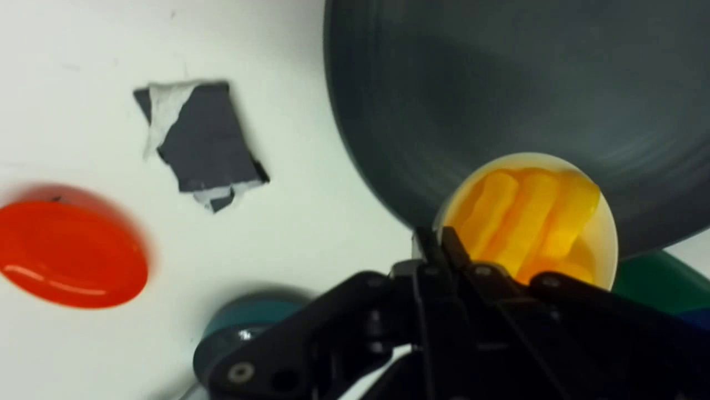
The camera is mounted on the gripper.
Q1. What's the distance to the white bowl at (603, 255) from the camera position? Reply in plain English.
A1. Looking through the camera, the white bowl at (603, 255) is about 6.8 in away.

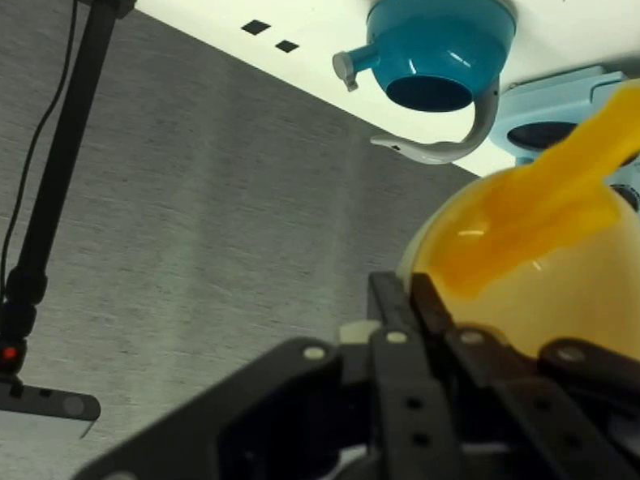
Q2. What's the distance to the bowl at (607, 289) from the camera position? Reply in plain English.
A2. Looking through the camera, the bowl at (607, 289) is about 7.1 in away.

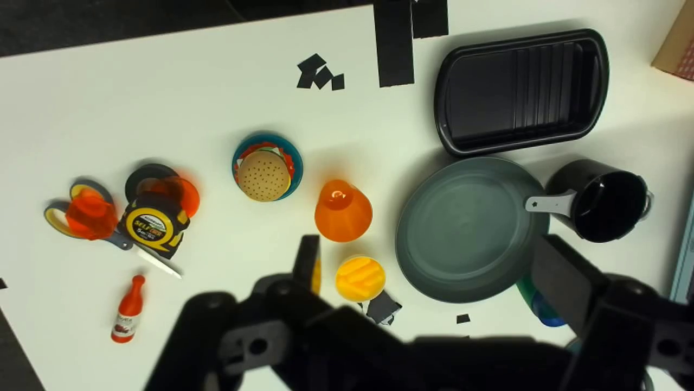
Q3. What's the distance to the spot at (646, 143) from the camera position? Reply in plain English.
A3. Looking through the camera, the spot at (646, 143) is about 25.0 in away.

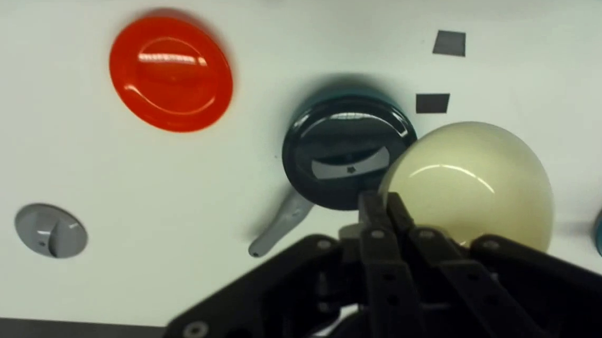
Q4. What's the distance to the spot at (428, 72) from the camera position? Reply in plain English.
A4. Looking through the camera, the spot at (428, 72) is about 12.3 in away.

